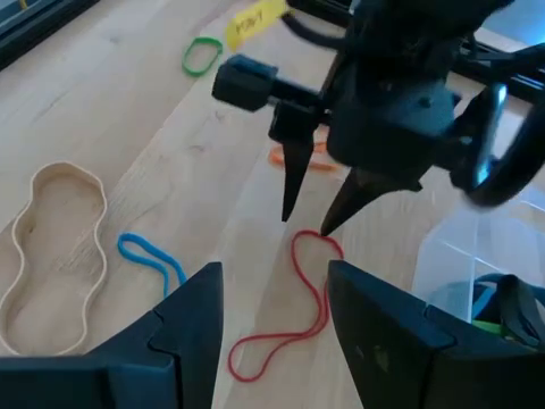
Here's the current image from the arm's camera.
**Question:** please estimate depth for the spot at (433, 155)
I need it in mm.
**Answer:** 167 millimetres.

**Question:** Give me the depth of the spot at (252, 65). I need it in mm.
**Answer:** 211 millimetres.

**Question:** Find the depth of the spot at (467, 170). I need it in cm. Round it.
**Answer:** 16 centimetres.

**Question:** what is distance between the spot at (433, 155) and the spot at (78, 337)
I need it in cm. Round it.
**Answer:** 23 centimetres.

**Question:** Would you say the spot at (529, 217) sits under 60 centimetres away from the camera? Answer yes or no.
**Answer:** Yes.

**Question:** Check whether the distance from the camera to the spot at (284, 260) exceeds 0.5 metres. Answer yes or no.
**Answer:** No.

